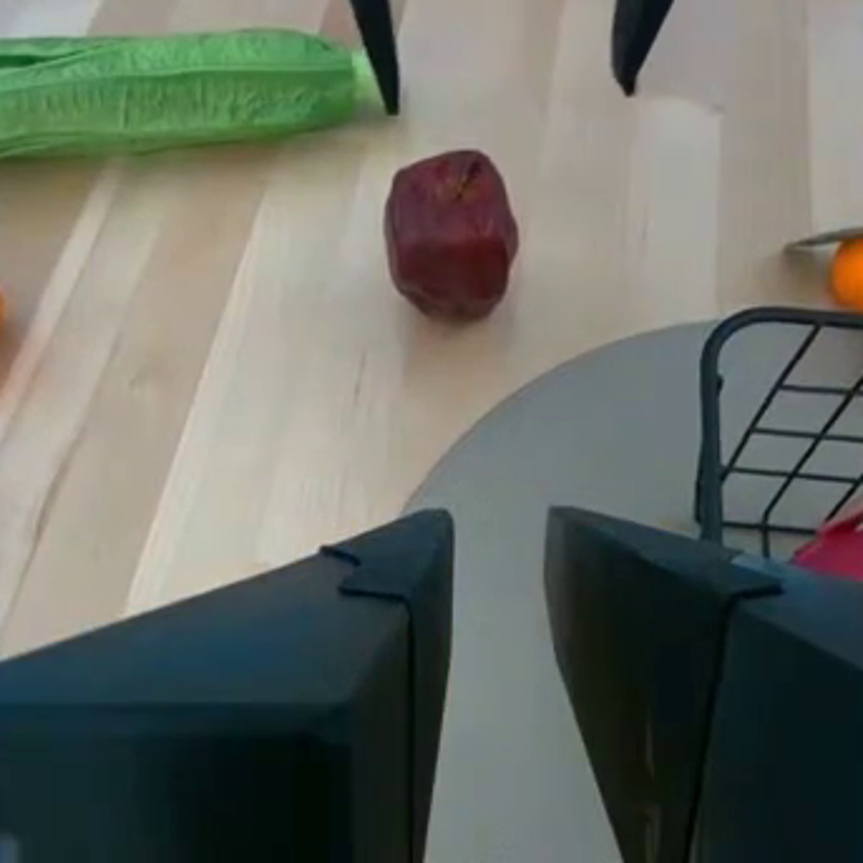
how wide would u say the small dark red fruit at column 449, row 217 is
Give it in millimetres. That'd be about 54 mm.
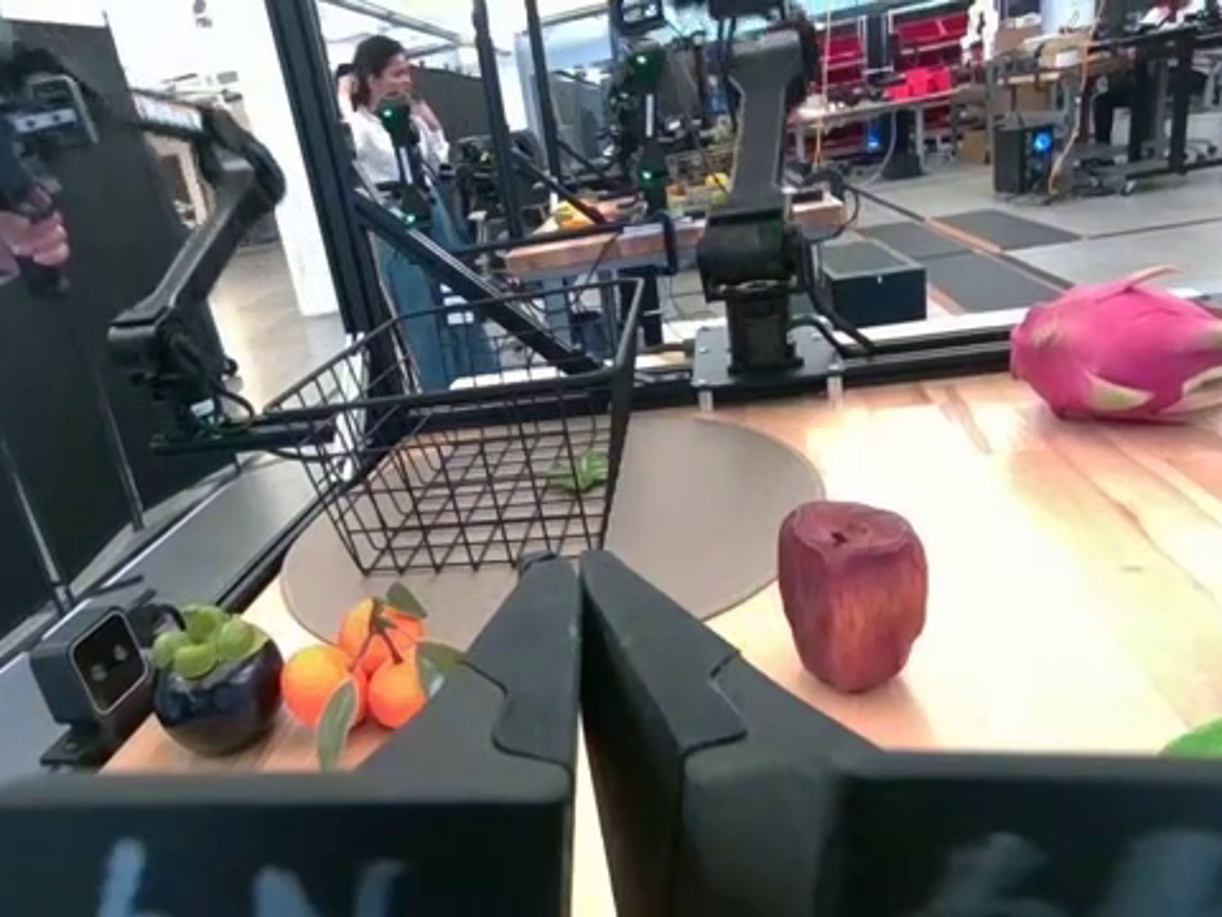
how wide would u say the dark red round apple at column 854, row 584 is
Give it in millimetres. That'd be about 56 mm.
